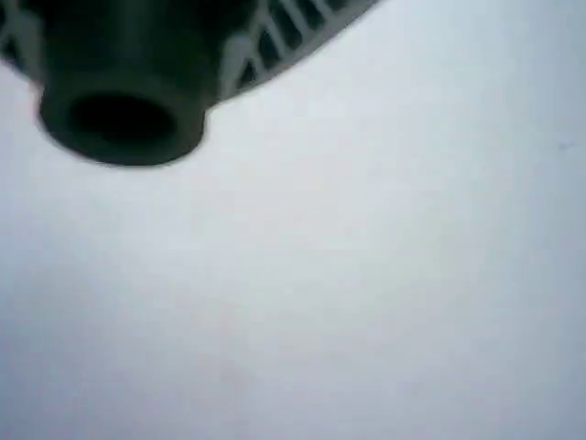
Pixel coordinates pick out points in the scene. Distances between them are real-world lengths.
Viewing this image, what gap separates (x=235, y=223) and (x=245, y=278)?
0.029 metres

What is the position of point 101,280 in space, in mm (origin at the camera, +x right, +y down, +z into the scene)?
(-88, 28, 191)

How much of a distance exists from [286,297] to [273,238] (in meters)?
0.032

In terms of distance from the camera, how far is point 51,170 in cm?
17.1

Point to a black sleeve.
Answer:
(119, 115)

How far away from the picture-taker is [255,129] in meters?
0.175

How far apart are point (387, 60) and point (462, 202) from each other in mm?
75

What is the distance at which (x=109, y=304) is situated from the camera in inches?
7.72

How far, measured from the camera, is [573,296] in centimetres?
22.2

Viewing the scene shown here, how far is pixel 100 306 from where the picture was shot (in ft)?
0.643

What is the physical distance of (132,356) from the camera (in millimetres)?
208

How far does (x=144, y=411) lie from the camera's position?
0.222m

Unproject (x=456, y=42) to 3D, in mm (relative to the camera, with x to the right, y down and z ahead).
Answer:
(67, -72, 171)

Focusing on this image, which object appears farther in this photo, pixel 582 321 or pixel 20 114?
pixel 582 321

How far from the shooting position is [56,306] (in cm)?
19.4

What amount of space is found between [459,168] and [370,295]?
0.074 meters
